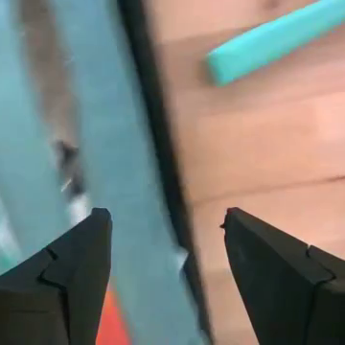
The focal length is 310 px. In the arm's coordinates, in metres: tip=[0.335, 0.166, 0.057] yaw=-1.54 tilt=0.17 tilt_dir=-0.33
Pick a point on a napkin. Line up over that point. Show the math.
Napkin: at (14, 144)
Where the gripper would land: (158, 182)
Offset right in the image ≈ -0.077 m
Offset up in the image ≈ 0.021 m
Image right, in the arm's axes = (cos(yaw), sin(yaw)) = (cos(-1.54), sin(-1.54)) = (0.031, -1.000)
Image up, in the arm's axes = (-sin(yaw), cos(yaw)) = (1.000, 0.031)
Move = offset right × image right + offset up × image up = -0.077 × (0.031, -1.000) + 0.021 × (1.000, 0.031) = (0.019, 0.078) m
Goal = tip + move = (0.335, 0.166) + (0.019, 0.078) = (0.354, 0.244) m
Distance to move = √(0.019² + 0.078²) = 0.080 m
Lined up before the move (within 0.02 m)? 0.080 ≥ 0.02, so no
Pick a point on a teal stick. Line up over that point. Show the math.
Teal stick: at (282, 33)
Where the gripper would land: (158, 182)
Offset right in the image ≈ 0.065 m
Offset up in the image ≈ 0.080 m
Image right, in the arm's axes = (cos(yaw), sin(yaw)) = (cos(-1.54), sin(-1.54)) = (0.031, -1.000)
Image up, in the arm's axes = (-sin(yaw), cos(yaw)) = (1.000, 0.031)
Move = offset right × image right + offset up × image up = 0.065 × (0.031, -1.000) + 0.080 × (1.000, 0.031) = (0.082, -0.063) m
Goal = tip + move = (0.335, 0.166) + (0.082, -0.063) = (0.417, 0.103) m
Distance to move = √(0.082² + (-0.063)²) = 0.103 m
Lined up before the move (within 0.02 m)? 0.103 ≥ 0.02, so no
